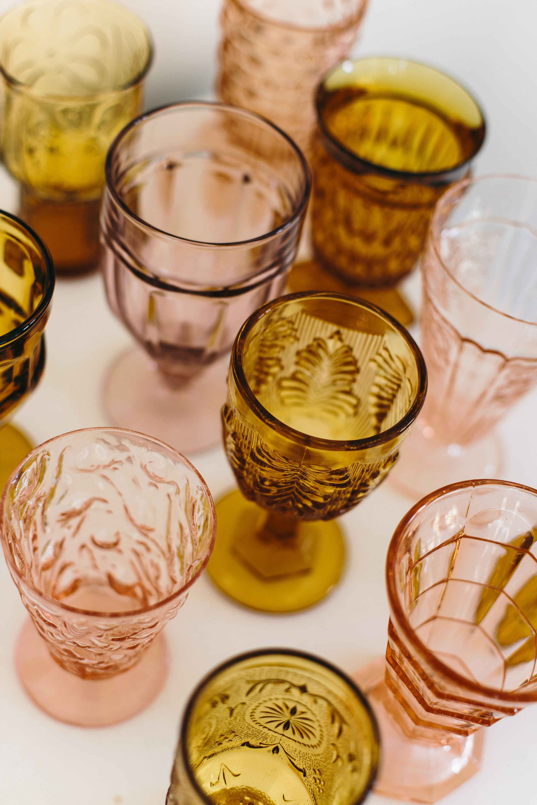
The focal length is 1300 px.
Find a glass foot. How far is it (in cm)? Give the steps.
Position in the image: (88, 691)
Opposite edges: (18, 675), (158, 691)
Span in pixels = √((158 - 18)² + (691 - 675)²) = 141 px
Actual span ≈ 6.0 cm
Distance = focal length × actual span / span in pixels = 1300 × 6.0 / 141 = 55.3 cm
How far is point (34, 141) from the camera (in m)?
0.657
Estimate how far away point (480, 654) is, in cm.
56.0
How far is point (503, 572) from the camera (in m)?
0.548
